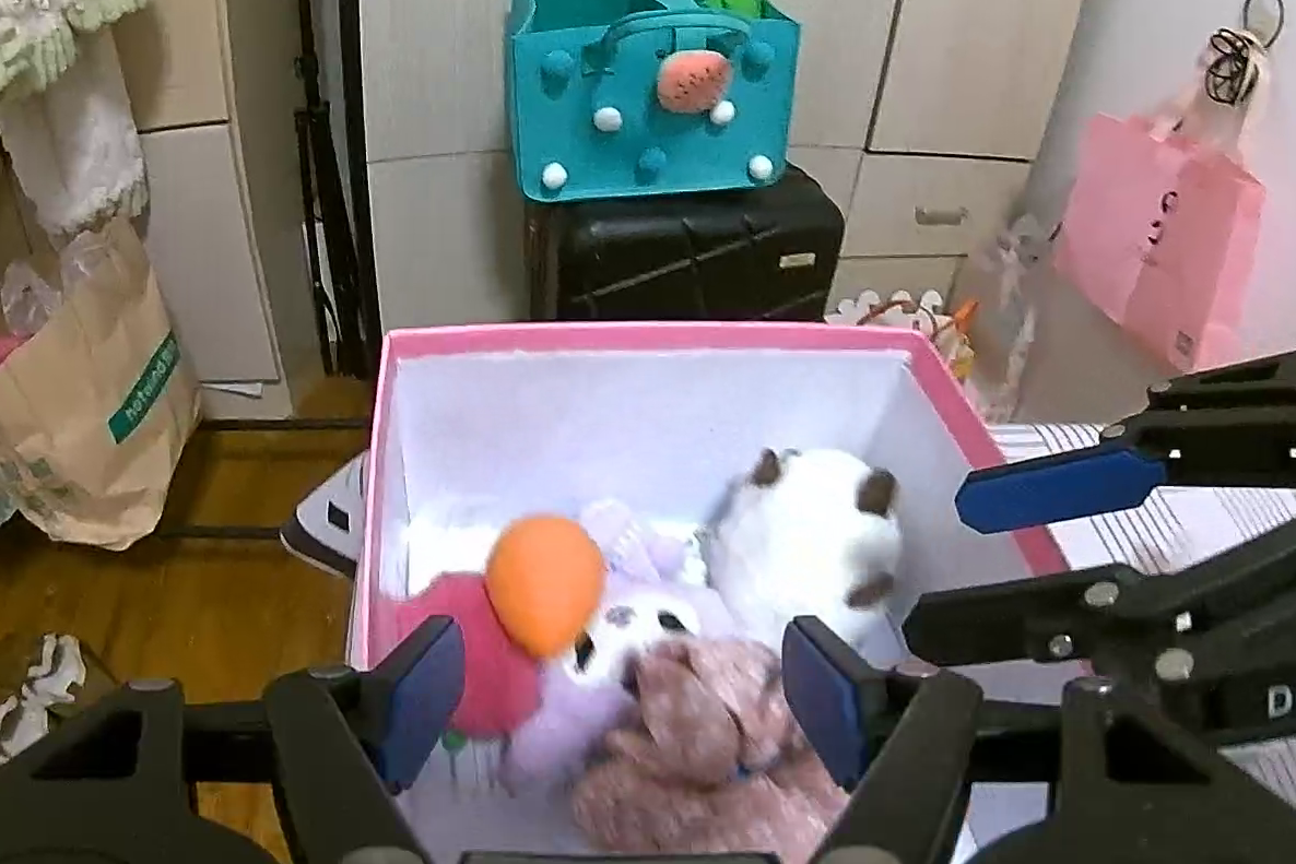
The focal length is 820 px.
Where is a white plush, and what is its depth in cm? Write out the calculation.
Pixel: (797, 543)
Edge pixels: (706, 553), (902, 545)
Size in pixels = √((902 - 706)² + (553 - 545)²) = 196 px
Real size ≈ 7.4 cm
Distance from the camera = focal length × real size / size in pixels = 820 × 7.4 / 196 = 31.0 cm
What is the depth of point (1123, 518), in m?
0.399
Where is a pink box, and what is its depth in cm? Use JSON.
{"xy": [498, 425], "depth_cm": 30.5}
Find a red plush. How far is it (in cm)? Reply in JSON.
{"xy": [498, 701], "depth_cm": 25.8}
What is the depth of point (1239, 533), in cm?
39.9
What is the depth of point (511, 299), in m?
1.122
